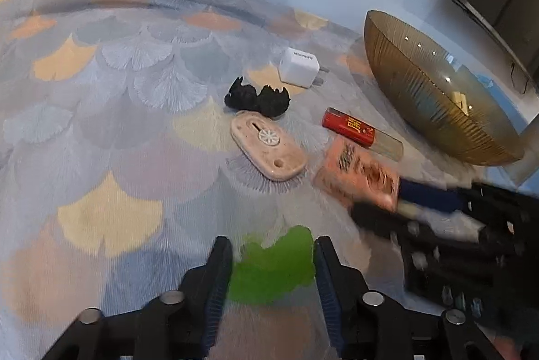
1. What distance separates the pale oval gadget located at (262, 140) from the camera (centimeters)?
Roughly 17.6cm.
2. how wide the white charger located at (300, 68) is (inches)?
My estimate is 1.3in.
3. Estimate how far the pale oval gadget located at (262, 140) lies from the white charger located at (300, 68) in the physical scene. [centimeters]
Straight line: 9.6cm.
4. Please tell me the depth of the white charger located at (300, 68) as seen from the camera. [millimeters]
233mm, roughly.
